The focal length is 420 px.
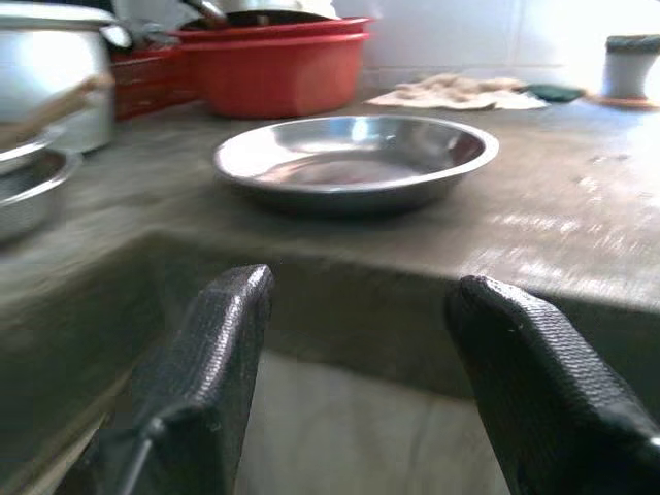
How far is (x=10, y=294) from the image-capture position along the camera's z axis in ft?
0.613

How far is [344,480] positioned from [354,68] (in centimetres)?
46.4

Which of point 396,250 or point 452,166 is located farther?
point 452,166

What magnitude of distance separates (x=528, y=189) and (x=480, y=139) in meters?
0.046

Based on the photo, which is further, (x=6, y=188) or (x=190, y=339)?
(x=6, y=188)

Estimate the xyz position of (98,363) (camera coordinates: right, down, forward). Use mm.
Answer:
(-127, 62, 224)

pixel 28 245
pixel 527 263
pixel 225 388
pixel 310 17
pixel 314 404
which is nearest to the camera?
pixel 225 388

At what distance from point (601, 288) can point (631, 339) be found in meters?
0.022

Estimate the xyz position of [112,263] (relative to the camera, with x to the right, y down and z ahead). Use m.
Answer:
(-0.118, 0.008, 0.222)

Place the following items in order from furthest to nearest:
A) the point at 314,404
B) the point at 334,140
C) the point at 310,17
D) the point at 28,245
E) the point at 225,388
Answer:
the point at 310,17 > the point at 334,140 > the point at 314,404 > the point at 28,245 > the point at 225,388

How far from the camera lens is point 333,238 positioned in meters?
0.221

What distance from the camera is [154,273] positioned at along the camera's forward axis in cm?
24.9

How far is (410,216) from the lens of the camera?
0.242 meters

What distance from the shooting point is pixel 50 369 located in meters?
0.199

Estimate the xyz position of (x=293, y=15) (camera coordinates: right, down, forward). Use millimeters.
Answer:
(-46, -255, 460)

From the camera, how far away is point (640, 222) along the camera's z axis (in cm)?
22.5

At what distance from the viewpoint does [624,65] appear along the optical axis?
48.9cm

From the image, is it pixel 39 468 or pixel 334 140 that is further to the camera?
pixel 334 140

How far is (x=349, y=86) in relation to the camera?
1.810 feet

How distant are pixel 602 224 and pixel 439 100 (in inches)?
15.41

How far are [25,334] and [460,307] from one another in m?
0.190

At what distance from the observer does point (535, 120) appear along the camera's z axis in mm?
462

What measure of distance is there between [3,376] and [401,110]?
0.478 meters
